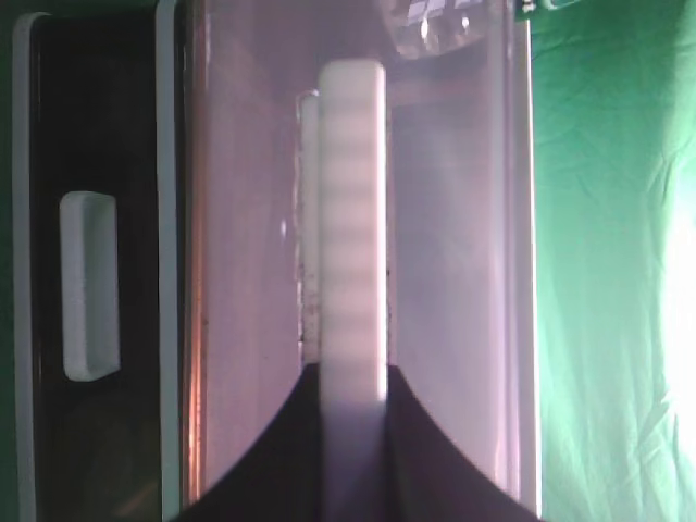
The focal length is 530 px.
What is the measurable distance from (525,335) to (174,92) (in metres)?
0.24

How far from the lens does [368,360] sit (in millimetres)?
92

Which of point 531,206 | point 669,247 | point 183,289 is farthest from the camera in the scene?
point 669,247

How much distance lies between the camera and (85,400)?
31.5 cm

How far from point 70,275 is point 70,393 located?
78mm

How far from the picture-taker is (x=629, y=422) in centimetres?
47.7

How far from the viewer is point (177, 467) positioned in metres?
0.30

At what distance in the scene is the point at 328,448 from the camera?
9.2cm

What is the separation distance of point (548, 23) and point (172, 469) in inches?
18.23

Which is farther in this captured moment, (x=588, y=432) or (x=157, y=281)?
(x=588, y=432)

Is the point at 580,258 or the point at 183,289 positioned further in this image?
the point at 580,258

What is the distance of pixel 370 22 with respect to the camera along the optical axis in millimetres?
304

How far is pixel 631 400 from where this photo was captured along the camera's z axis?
1.562 ft

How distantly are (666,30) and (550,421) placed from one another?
35.8 centimetres

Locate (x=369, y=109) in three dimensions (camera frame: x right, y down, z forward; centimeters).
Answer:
(0.3, -2.4, 9.5)

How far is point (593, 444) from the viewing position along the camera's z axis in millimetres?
485

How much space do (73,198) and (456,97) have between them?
21.7 centimetres

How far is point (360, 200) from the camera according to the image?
0.09 meters

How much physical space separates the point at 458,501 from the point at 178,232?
0.27 meters

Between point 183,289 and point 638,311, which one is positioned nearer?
point 183,289

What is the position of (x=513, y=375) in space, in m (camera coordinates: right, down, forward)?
(0.081, 0.067, 0.266)

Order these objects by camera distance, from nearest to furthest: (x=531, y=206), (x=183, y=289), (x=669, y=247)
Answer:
(x=531, y=206)
(x=183, y=289)
(x=669, y=247)

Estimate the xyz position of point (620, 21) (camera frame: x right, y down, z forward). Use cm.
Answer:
(23.6, -19.2, 47.0)
